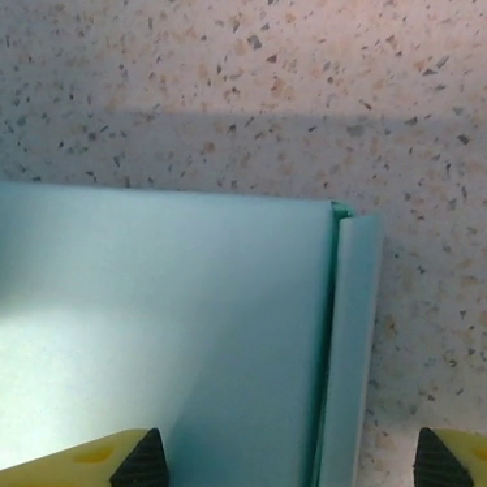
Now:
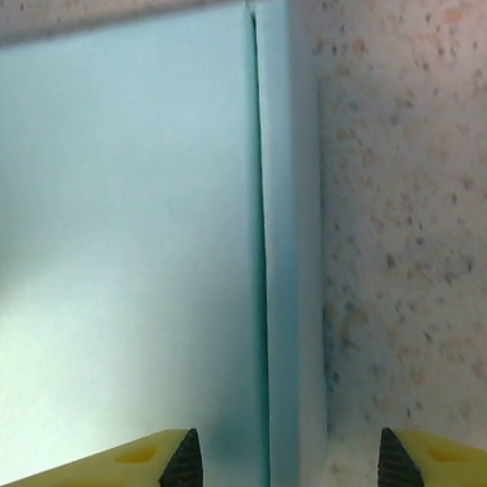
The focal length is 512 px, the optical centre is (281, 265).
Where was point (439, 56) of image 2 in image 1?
[468, 357]
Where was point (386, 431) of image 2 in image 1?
on the gripper
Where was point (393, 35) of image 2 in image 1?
[425, 323]
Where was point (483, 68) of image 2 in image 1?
out of view
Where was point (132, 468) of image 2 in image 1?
on the gripper
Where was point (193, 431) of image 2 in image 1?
on the gripper
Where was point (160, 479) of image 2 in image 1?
on the gripper
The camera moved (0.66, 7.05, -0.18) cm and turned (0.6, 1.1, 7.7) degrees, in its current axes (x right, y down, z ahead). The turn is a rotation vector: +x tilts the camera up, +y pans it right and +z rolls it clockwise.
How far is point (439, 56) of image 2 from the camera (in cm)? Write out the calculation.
Match in image 1: (468, 357)
Lens distortion: small
With the camera's turn undone = (468, 357) rotated by (-0.6, -1.1, -7.7) degrees = (468, 337)
Disparity in y = 337 - 56 = 281 px
Pixels from centre = 337 - 265 = 72 px
Depth = (focal length * move down - pixels from centre * move ahead) / disparity = (512 * 7.05 - 72 * (-0.18)) / 281 = (3609.6 - (-12.96)) / 281 = 3622.56 / 281 = 12.9 cm
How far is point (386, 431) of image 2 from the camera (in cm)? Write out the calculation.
Match in image 1: it moves with the camera, so can't triangulate
Depth ~ 8.9 cm
